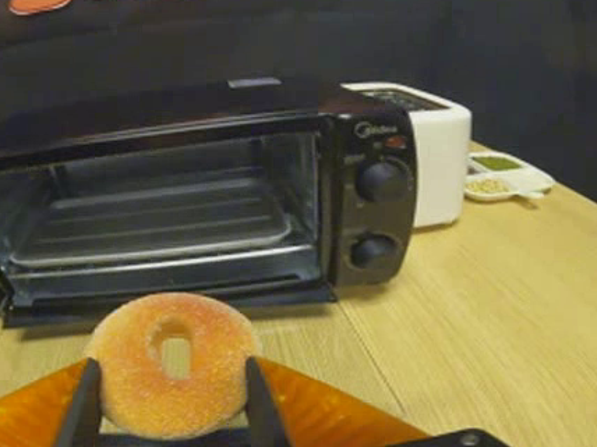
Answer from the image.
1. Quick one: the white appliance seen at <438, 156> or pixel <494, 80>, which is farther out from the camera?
In terms of distance to the camera, between pixel <494, 80> and the white appliance seen at <438, 156> the larger belongs to pixel <494, 80>.
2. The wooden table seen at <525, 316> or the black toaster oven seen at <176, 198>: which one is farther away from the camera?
Comparing how far the wooden table seen at <525, 316> and the black toaster oven seen at <176, 198> are from the camera, the farther is the black toaster oven.
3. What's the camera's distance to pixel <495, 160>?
From where the picture was taken, pixel <495, 160> is about 69.1 centimetres away.
